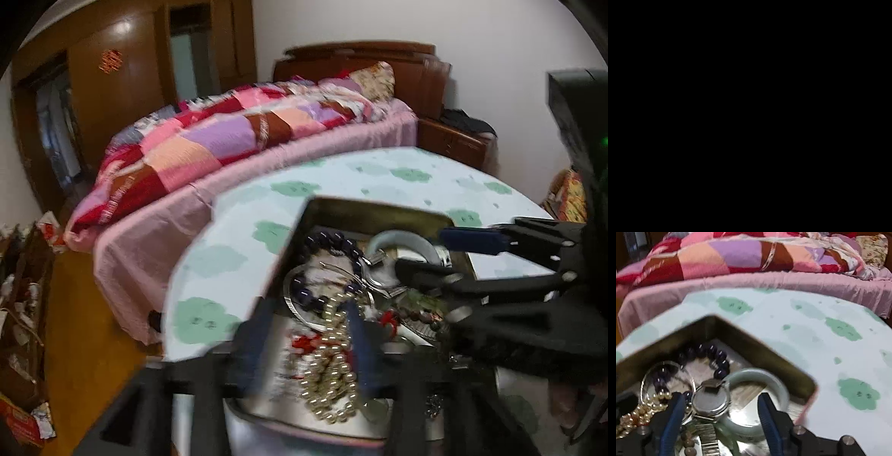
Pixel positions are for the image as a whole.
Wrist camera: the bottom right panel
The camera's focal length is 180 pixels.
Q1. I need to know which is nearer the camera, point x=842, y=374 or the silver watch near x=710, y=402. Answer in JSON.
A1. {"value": "silver watch near x=710, y=402"}

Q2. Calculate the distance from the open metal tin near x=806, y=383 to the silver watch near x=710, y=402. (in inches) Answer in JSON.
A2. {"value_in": 3.4}

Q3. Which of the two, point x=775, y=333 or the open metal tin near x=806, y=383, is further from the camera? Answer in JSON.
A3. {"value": "point x=775, y=333"}

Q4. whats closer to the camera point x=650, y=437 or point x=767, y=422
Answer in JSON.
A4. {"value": "point x=650, y=437"}

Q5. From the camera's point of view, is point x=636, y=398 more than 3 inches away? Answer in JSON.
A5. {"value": true}

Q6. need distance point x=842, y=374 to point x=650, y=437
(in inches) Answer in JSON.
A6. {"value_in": 8.6}

